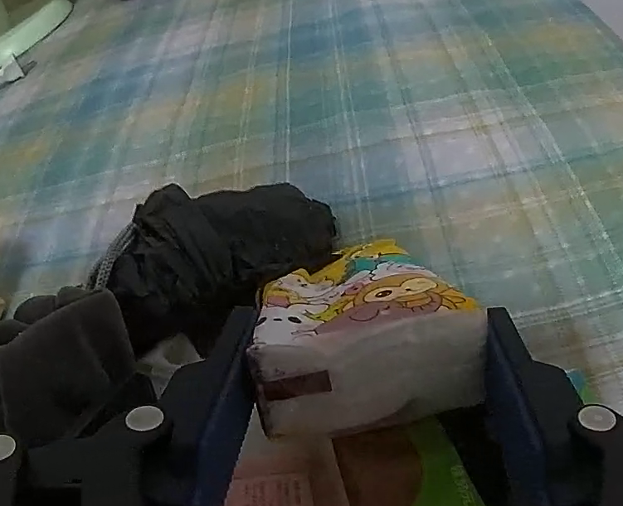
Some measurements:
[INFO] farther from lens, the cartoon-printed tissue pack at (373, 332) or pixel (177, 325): pixel (177, 325)
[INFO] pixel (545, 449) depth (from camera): 71 millimetres
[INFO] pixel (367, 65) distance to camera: 284 millimetres
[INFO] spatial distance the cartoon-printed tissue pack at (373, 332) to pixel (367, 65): 221 millimetres
